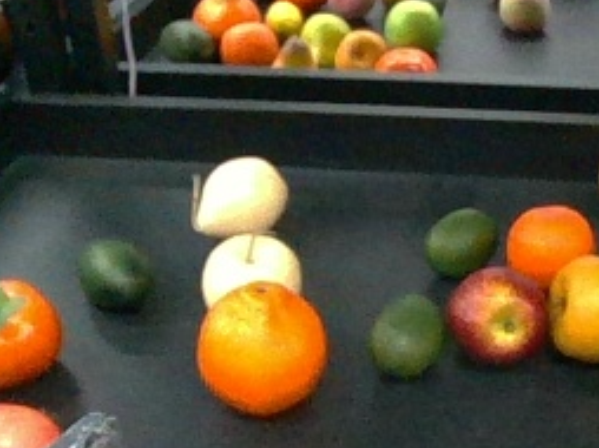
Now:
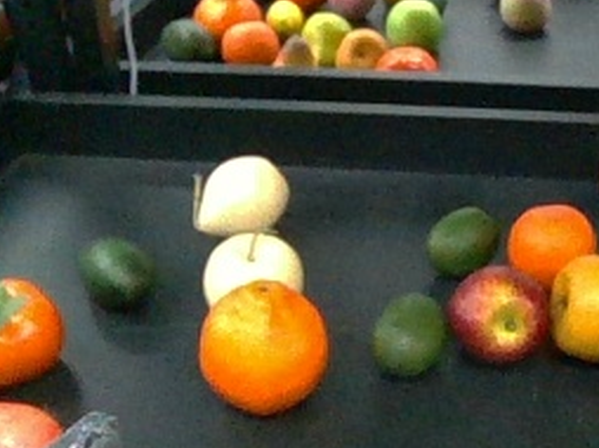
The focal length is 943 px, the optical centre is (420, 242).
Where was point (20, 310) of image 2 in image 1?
[18, 311]
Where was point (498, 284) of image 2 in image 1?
[497, 285]
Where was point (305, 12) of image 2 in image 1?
[304, 14]
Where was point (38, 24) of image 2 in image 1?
[37, 25]
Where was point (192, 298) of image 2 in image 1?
[190, 299]
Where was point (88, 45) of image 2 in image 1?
[87, 47]
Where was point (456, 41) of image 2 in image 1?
[455, 42]
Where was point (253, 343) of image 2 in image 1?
[251, 344]
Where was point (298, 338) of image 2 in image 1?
[296, 339]
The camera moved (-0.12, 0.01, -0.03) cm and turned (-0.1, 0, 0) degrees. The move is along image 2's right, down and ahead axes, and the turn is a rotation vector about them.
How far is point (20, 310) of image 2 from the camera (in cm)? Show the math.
Match in image 1: (18, 311)
Lens distortion: small
Corrected for the turn = (18, 311) rotated by (0.1, 0, 0) degrees = (18, 309)
Parallax in x = 18 - 20 = -2 px, too small to triangulate
Depth ≈ 72.8 cm
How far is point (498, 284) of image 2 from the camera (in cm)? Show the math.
Match in image 1: (497, 285)
Lens distortion: small
Corrected for the turn = (497, 285) rotated by (0.1, 0, 0) degrees = (497, 283)
Parallax in x = 497 - 498 = -1 px, too small to triangulate
Depth ≈ 75.6 cm
